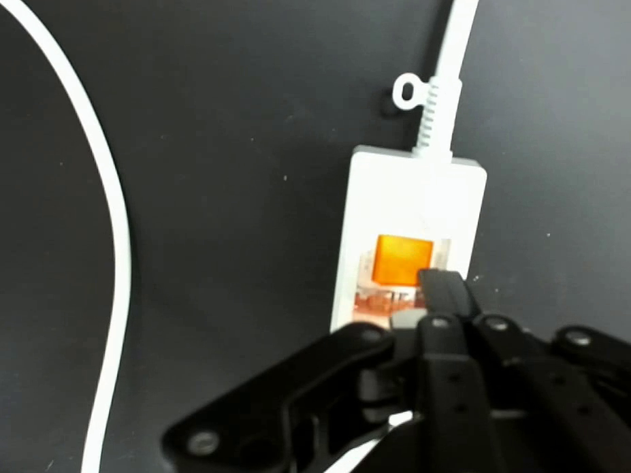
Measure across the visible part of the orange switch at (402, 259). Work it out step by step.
True size ≈ 1.9 cm
Opposite edges: (398, 285), (406, 237)
Size in pixels = √((406 - 398)² + (285 - 237)²) = 49 px
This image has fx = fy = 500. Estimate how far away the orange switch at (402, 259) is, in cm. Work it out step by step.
Distance from the camera = focal length × true size / size in pixels = 500 × 1.9 / 49 = 19.4 cm
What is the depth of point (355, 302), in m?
0.201
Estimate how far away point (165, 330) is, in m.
0.249
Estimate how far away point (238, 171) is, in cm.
22.5
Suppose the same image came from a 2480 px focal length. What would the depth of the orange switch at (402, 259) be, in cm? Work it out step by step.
Distance from the camera = focal length × true size / size in pixels = 2480 × 1.9 / 49 = 96.2 cm
